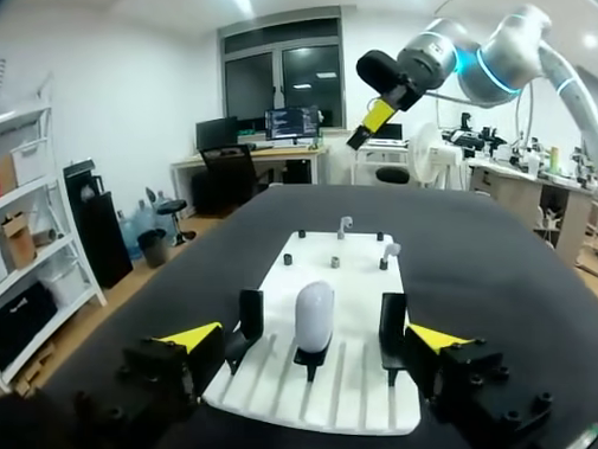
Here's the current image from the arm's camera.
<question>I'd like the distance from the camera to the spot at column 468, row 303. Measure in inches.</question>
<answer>8.4 inches</answer>
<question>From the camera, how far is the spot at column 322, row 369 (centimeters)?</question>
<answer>16.4 centimeters</answer>
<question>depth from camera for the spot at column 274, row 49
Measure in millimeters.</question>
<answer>2636 millimeters</answer>
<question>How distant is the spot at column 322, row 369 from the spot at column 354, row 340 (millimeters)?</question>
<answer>39 millimeters</answer>
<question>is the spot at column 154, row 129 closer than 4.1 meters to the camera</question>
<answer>yes</answer>
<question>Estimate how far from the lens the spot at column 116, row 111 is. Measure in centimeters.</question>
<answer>169.8 centimeters</answer>
